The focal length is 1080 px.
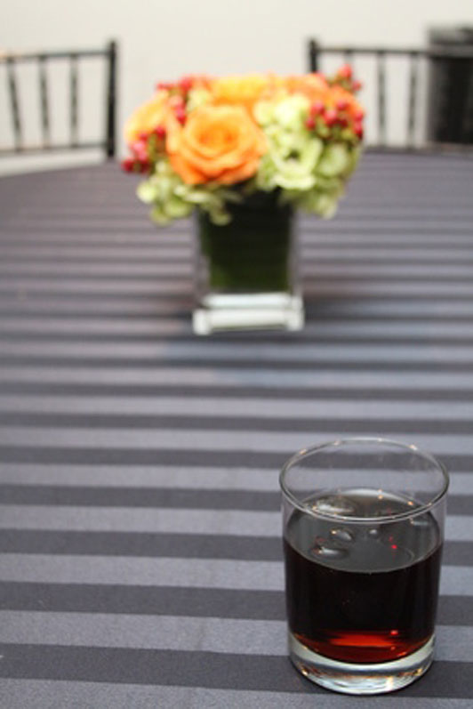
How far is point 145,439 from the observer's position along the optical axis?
97 cm

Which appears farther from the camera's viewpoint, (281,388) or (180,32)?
(180,32)

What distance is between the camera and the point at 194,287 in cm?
134

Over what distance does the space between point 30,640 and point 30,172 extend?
1457 millimetres

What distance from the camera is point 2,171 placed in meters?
4.57

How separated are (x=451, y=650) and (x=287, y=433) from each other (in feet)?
1.14

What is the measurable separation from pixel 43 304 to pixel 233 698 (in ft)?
2.61

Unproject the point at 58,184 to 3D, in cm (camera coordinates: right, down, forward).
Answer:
(-31, -30, 191)

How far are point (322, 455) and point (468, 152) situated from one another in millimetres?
1547

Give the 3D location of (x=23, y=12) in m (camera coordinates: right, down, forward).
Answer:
(-0.83, -1.34, 4.22)

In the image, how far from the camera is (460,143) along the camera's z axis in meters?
3.82

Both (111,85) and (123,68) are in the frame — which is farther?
(123,68)

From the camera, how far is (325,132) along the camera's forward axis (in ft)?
3.76

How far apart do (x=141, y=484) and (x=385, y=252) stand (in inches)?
28.5

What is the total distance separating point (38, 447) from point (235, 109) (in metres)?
0.42

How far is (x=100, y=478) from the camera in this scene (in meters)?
0.90

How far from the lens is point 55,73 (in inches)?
173

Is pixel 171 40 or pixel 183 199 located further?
pixel 171 40

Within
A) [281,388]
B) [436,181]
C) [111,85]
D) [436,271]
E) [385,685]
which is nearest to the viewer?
[385,685]

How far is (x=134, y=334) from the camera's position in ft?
4.03

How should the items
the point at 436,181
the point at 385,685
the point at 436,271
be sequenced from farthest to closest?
the point at 436,181 → the point at 436,271 → the point at 385,685

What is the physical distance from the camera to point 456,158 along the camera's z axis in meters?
2.04

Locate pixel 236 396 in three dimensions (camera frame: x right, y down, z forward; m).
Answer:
(0.00, 0.04, 1.06)
